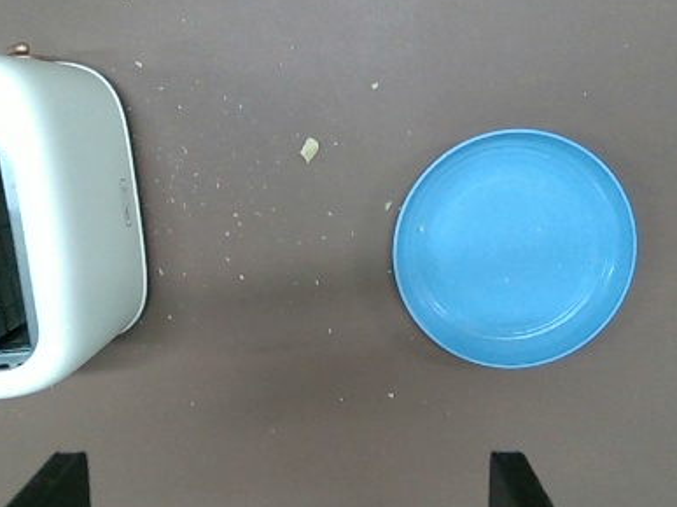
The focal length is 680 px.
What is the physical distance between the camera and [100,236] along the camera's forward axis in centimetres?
47.5

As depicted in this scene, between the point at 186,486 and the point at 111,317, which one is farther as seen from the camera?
the point at 186,486

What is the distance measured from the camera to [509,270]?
57.3 centimetres

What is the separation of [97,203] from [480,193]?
0.300 metres

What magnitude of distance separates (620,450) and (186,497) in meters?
0.390

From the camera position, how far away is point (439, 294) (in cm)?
57.8

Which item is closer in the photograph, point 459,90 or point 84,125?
point 84,125

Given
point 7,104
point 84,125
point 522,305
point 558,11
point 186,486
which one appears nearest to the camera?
point 7,104

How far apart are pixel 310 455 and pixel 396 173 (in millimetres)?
262

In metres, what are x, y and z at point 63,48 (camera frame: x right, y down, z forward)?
(-0.227, -0.170, 0.548)

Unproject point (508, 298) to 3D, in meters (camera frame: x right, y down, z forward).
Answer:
(0.144, 0.037, 0.578)

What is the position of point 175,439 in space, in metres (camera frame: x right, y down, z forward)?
(-0.145, 0.166, 0.615)

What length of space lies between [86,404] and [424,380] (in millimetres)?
300

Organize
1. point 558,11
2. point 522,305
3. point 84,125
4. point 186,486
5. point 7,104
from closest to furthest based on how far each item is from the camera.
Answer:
point 7,104 < point 84,125 < point 558,11 < point 522,305 < point 186,486

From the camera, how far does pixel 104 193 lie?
48.9 centimetres

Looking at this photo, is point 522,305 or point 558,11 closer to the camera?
point 558,11

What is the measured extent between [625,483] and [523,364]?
15.6 cm

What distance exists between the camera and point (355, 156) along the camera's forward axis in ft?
1.845

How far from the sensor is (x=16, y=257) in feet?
1.492

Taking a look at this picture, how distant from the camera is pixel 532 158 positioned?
0.551 metres

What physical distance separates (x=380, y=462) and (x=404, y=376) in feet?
0.272

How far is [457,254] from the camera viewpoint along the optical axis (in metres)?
0.571

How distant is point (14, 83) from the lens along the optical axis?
403mm
